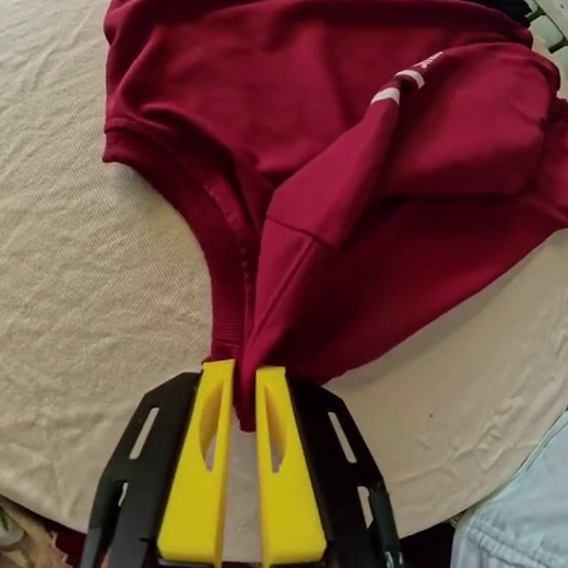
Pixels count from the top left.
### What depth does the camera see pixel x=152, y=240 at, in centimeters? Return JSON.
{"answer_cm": 17.6}

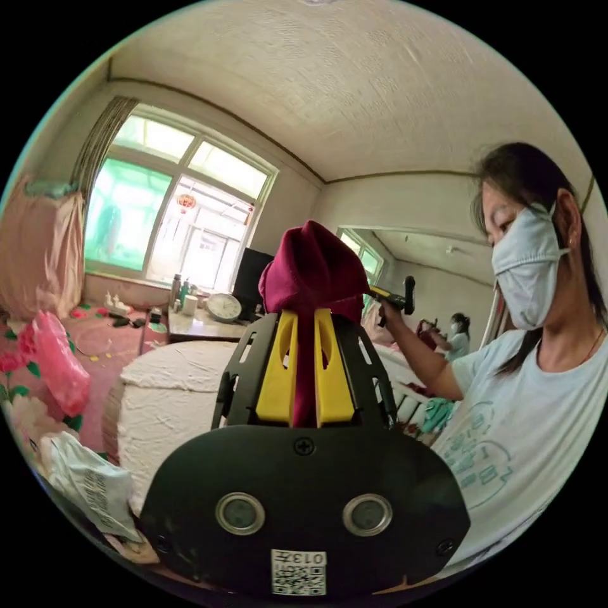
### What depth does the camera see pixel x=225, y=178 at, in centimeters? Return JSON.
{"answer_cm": 155.2}

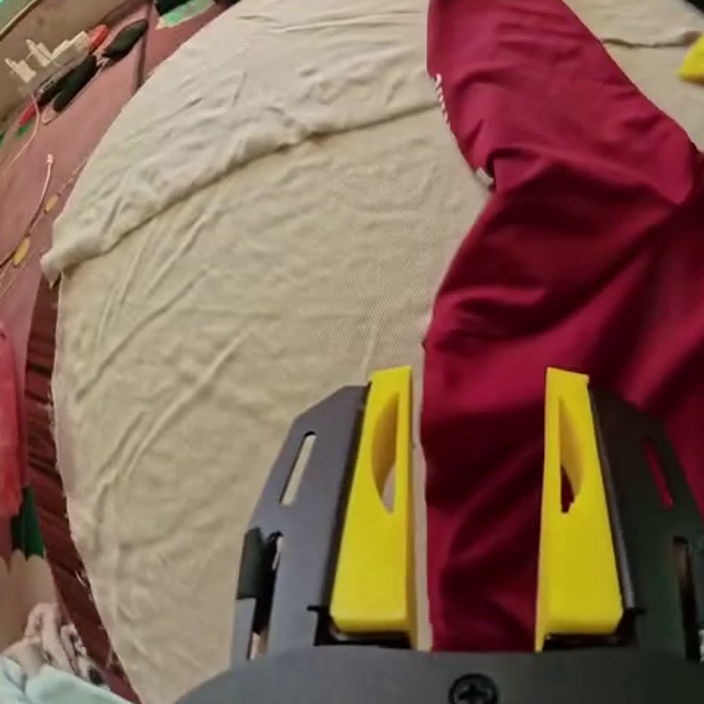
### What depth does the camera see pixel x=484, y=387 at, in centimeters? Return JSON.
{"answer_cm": 19.7}

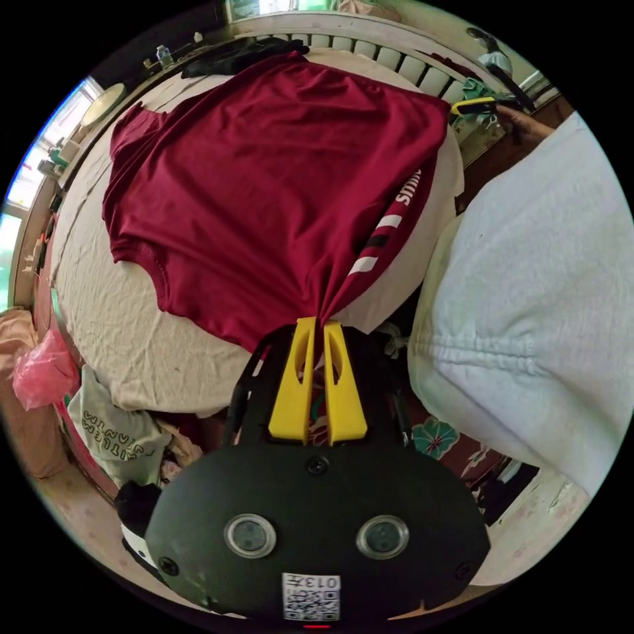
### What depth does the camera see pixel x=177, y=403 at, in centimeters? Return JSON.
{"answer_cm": 20.2}

